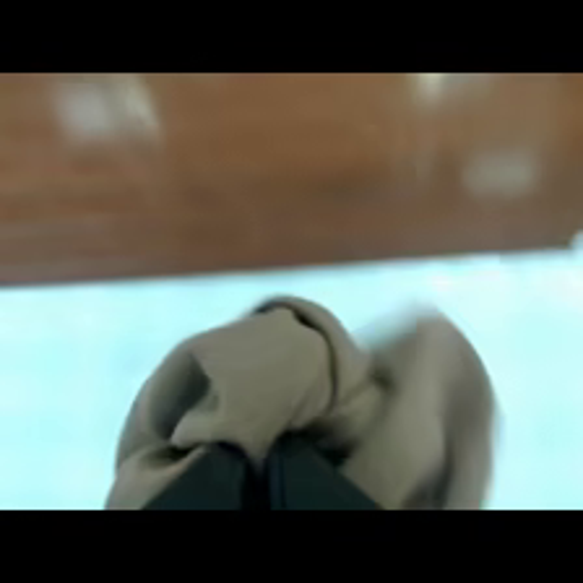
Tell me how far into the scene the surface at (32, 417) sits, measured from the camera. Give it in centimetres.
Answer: 61.6 centimetres
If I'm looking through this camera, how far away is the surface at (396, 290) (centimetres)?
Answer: 61.7 centimetres
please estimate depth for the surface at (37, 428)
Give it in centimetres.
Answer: 61.0 centimetres
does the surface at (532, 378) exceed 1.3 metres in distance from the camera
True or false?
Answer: false
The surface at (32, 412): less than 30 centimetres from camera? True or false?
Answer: false
